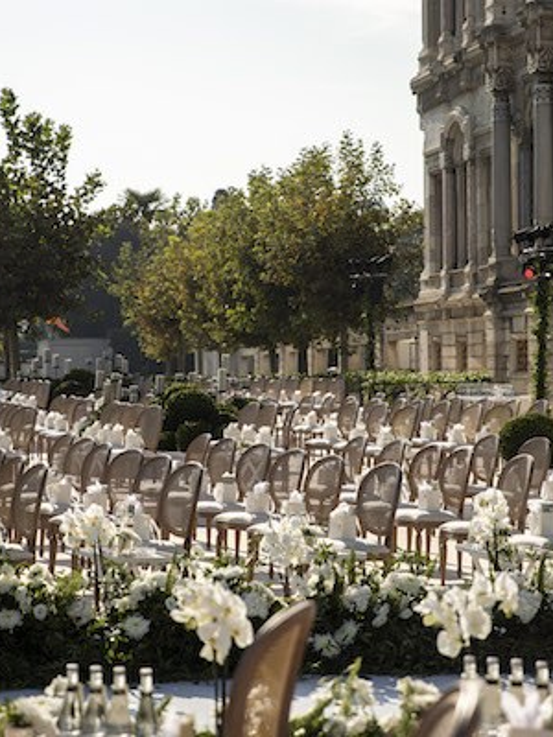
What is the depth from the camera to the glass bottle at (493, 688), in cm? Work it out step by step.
Edges: (492, 656), (492, 728)
Physical size parallel to the image plane ≈ 22.7 cm
Size in pixels = 728 − 656 = 72 px
Focal length ≈ 1640 px
Depth = focal length × physical size ÷ size in pixels = 1640 × 22.7 ÷ 72 = 517.1 cm
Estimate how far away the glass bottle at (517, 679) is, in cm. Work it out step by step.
Edges: (518, 657), (518, 699)
Physical size parallel to the image plane ≈ 13.3 cm
Size in pixels = 699 − 657 = 42 px
Depth = focal length × physical size ÷ size in pixels = 1640 × 13.3 ÷ 42 = 519.3 cm
